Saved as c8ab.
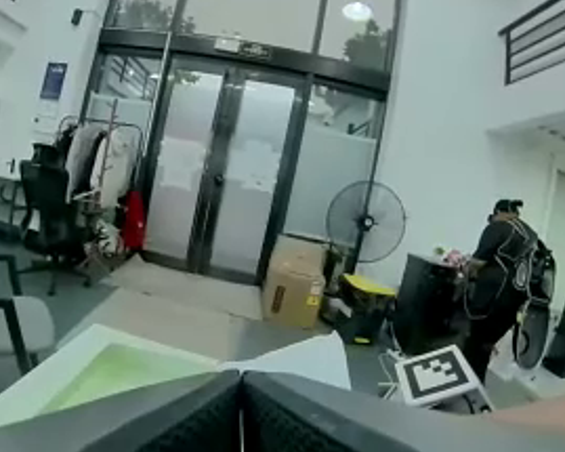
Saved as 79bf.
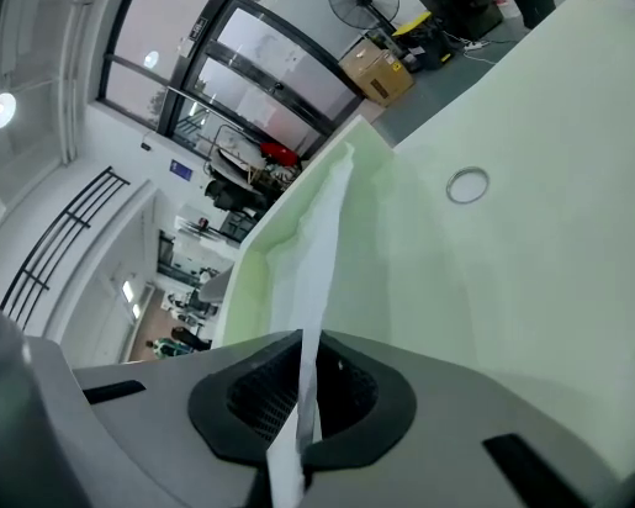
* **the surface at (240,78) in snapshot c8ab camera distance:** 331 cm
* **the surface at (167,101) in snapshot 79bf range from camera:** 189 cm
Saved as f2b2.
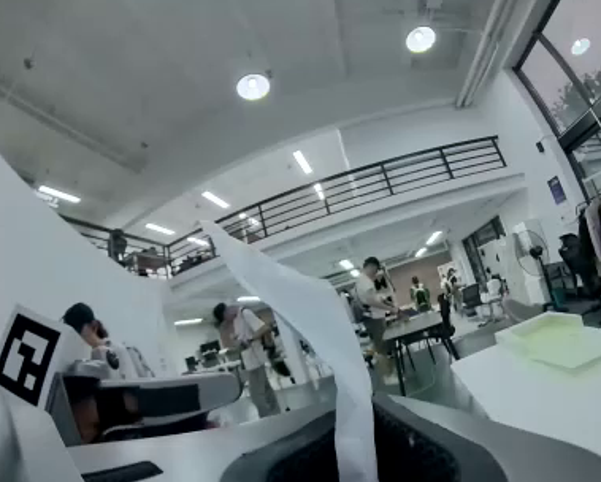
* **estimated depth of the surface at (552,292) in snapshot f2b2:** 230 cm
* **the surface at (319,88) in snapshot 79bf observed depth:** 210 cm
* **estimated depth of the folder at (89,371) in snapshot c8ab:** 39 cm
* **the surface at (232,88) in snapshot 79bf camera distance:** 198 cm
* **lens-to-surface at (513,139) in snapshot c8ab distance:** 331 cm
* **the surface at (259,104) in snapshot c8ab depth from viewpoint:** 337 cm
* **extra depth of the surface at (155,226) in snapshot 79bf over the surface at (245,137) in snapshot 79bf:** 123 cm
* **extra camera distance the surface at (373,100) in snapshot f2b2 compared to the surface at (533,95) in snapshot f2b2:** 201 cm
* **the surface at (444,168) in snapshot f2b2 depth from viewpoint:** 410 cm
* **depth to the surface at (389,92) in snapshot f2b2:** 462 cm
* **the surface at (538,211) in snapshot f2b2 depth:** 305 cm
